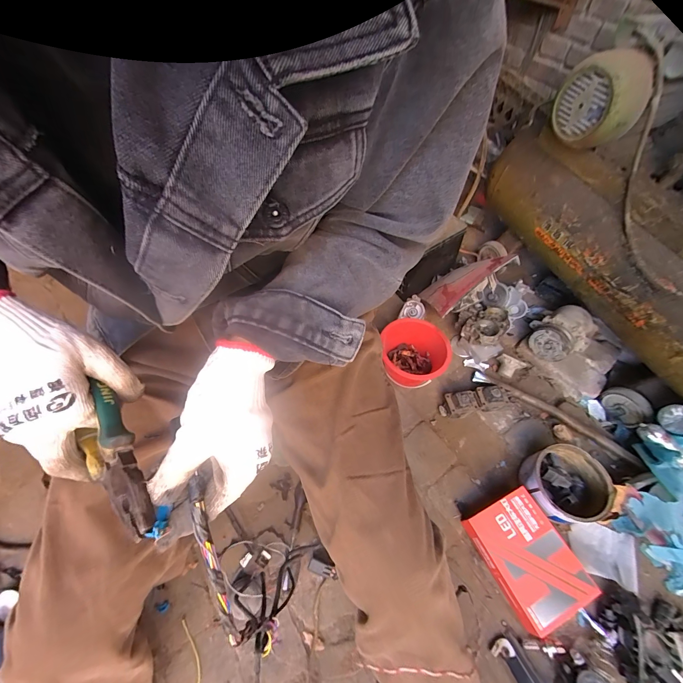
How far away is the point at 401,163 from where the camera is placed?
23.9cm

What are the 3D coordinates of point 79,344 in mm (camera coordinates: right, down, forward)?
(-227, 3, 277)

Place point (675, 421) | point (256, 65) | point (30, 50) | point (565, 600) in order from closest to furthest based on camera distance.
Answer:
point (256, 65)
point (30, 50)
point (565, 600)
point (675, 421)

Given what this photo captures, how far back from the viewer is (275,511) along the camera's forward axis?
72.1 cm

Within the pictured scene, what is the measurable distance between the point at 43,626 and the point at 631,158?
1.123 meters

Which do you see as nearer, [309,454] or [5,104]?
[5,104]

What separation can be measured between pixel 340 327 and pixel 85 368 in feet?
0.732

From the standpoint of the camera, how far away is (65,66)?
16.0 cm

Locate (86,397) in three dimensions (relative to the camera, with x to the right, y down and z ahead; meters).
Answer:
(-0.217, 0.048, 0.271)

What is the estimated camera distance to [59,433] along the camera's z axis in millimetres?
261

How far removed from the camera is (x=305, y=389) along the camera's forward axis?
0.418 metres

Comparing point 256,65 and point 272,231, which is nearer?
point 256,65

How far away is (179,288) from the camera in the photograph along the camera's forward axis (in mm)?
196

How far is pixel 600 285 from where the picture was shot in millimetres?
759

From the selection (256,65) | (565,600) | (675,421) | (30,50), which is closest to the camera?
(256,65)

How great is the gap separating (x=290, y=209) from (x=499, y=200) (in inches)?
37.71

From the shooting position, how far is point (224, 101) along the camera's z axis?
13.8cm

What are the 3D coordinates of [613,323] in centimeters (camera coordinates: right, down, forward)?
(67.3, -4.5, 78.8)

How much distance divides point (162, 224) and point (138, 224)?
1.2 centimetres

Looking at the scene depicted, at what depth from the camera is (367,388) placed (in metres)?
0.431

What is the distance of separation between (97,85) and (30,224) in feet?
0.270

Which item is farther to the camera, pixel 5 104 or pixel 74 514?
pixel 74 514

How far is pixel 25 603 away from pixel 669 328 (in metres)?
1.118
